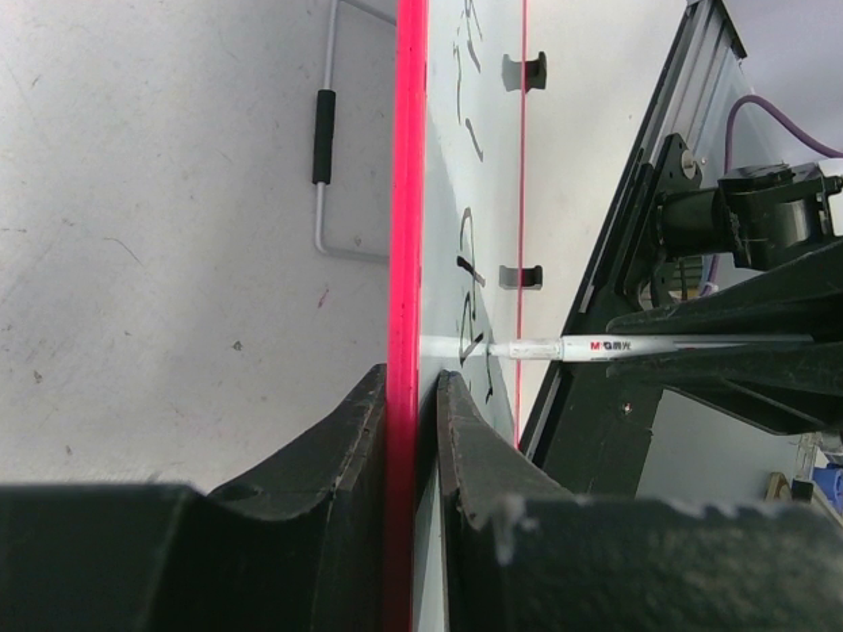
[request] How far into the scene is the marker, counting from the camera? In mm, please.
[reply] 227
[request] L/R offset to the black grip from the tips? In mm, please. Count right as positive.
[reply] -60
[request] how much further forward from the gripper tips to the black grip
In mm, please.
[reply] 221
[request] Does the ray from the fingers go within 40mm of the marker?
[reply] No
